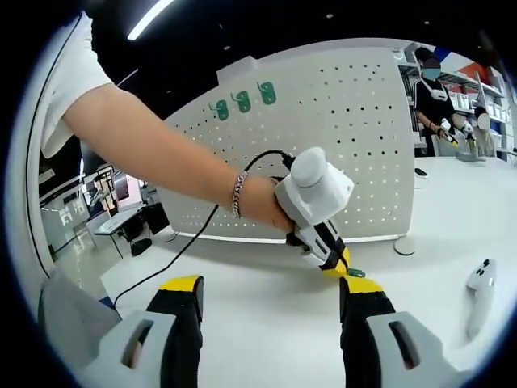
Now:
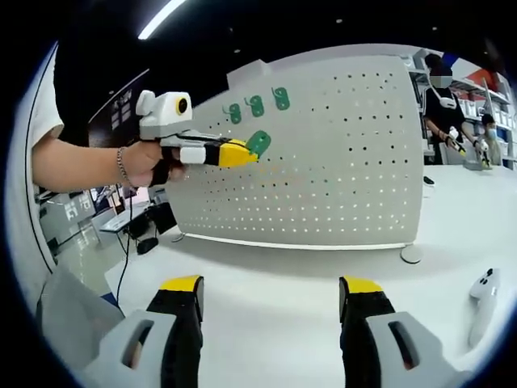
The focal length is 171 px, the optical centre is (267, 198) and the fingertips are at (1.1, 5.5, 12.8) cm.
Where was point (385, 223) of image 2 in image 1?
[377, 215]
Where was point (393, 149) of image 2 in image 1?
[383, 139]
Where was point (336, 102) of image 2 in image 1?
[323, 94]
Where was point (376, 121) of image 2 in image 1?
[364, 112]
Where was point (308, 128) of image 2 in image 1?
[296, 121]
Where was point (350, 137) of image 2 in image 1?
[338, 129]
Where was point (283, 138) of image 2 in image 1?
[270, 133]
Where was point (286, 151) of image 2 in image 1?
[273, 146]
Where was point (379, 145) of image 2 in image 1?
[368, 137]
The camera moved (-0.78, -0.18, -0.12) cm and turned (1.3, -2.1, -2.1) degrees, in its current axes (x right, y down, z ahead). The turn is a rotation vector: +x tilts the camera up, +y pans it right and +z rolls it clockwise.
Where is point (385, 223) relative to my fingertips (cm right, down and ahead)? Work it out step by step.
Match in image 1: (377, 215)
Lens distortion: too large to triangulate
Estimated depth ≈ 27.1 cm
Right of the camera ≈ 22.8 cm
Down from the camera ≈ 4.8 cm
Offset = (right, down, depth) − fingertips = (22.8, 4.8, 27.1) − (1.1, 5.5, 12.8) = (21.7, -0.7, 14.3) cm
Would the fingertips close on that exact spot? no
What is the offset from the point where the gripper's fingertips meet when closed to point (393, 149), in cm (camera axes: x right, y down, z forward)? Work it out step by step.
Match in image 1: (383, 139)
Lens distortion: too large to triangulate
Estimated depth ≈ 22.2 cm
Right of the camera ≈ 21.3 cm
Down from the camera ≈ -8.3 cm
Offset = (right, down, depth) − fingertips = (21.3, -8.3, 22.2) − (1.1, 5.5, 12.8) = (20.2, -13.8, 9.4) cm
Would the fingertips close on that exact spot? no
